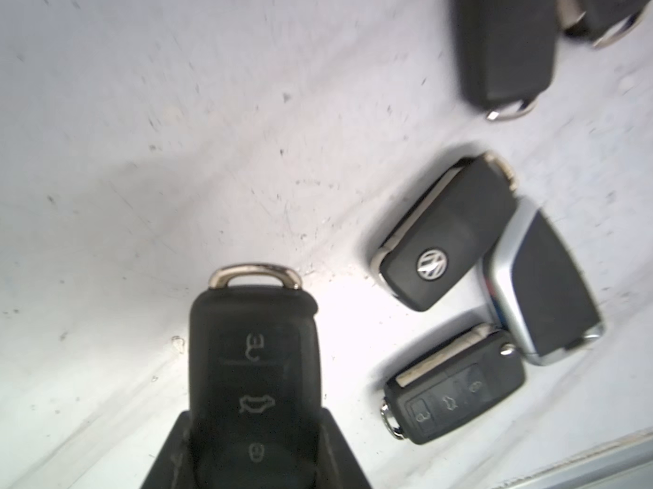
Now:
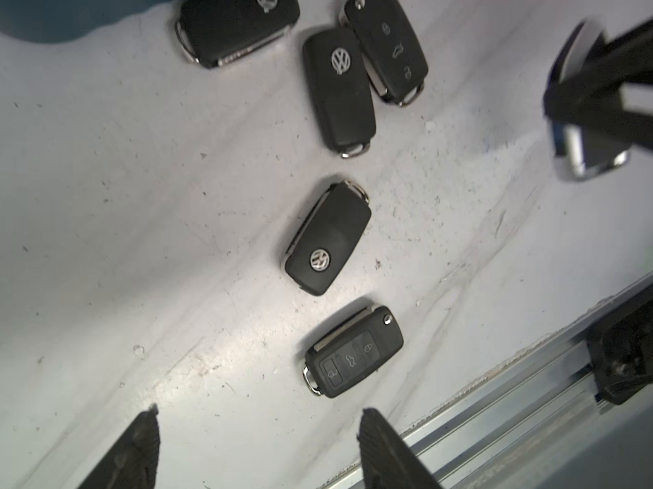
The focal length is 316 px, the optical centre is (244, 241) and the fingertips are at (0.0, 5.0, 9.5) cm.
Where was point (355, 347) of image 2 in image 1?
[457, 386]
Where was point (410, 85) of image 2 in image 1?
[622, 11]
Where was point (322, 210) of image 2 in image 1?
[447, 194]
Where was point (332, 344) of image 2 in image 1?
[425, 378]
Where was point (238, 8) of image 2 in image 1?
out of view
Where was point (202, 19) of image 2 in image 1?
out of view
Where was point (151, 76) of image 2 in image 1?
out of view
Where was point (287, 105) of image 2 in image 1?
[417, 31]
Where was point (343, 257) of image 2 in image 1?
[466, 264]
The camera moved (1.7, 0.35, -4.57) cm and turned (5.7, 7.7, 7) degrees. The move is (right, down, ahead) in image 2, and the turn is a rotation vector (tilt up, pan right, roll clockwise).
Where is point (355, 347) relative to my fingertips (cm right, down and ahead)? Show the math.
Match in image 1: (457, 386)
Lens distortion: small
Without the rotation = (457, 386) rotated by (-5.7, -7.7, -7) degrees = (425, 388)
Disparity in x = 425 - 355 = 70 px
Pixels from centre = 425 - 244 = 181 px
Depth = (focal length × move right - pixels from centre × move ahead) / disparity = (316 × 1.7 - 181 × (-4.57)) / 70 = (537.2 - (-827.17)) / 70 = 1364.37 / 70 = 19.5 cm
Right of the camera ≈ 6.8 cm
Down from the camera ≈ 6.1 cm
Offset = (right, down, depth) - fingertips = (6.8, 6.1, 19.5) - (0.0, 5.0, 9.5) = (6.8, 1.1, 10.0) cm
Would the fingertips close on that exact spot? no
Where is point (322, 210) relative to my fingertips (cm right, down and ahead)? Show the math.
Match in image 1: (447, 194)
Lens distortion: small
Without the rotation = (447, 194) rotated by (-5.7, -7.7, -7) degrees = (385, 208)
Disparity in x = 385 - 322 = 63 px
Pixels from centre = 385 - 244 = 141 px
Depth = (focal length × move right - pixels from centre × move ahead) / disparity = (316 × 1.7 - 141 × (-4.57)) / 63 = (537.2 - (-644.37)) / 63 = 1181.57 / 63 = 18.8 cm
Right of the camera = (x - centre x) × depth / focal length = (322 - 244) × 18.8 / 316 = 4.6 cm
Down from the camera = (y - centre y) × depth / focal length = (210 - 241) × 18.8 / 316 = -1.8 cm
Offset = (right, down, depth) - fingertips = (4.6, -1.8, 18.8) - (0.0, 5.0, 9.5) = (4.6, -6.8, 9.3) cm
Would the fingertips close on that exact spot? no
